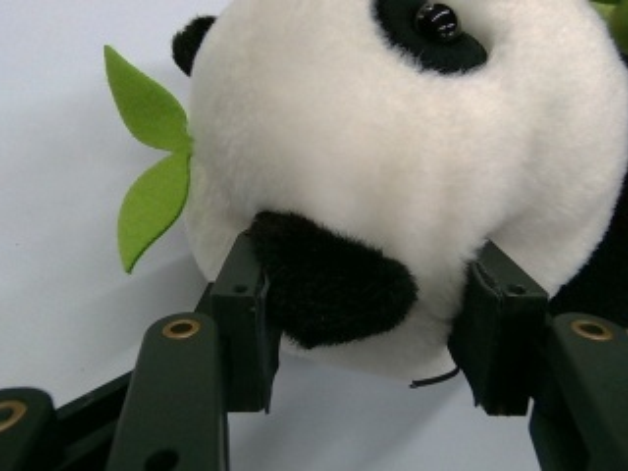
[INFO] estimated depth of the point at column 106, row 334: 13 cm
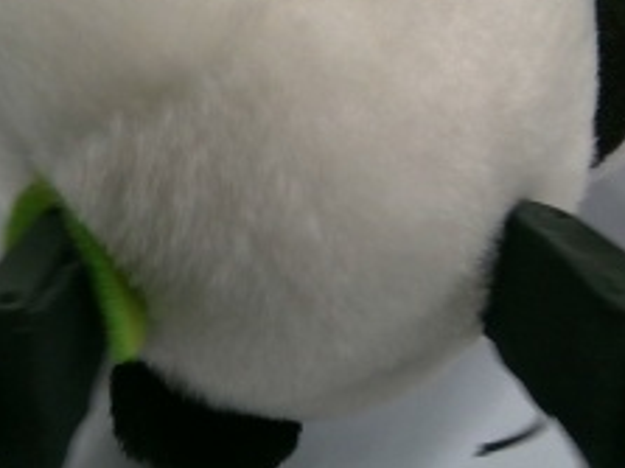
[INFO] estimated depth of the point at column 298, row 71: 7 cm
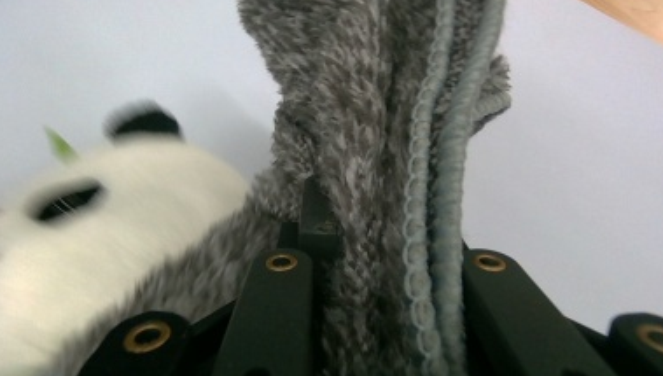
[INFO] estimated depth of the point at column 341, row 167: 8 cm
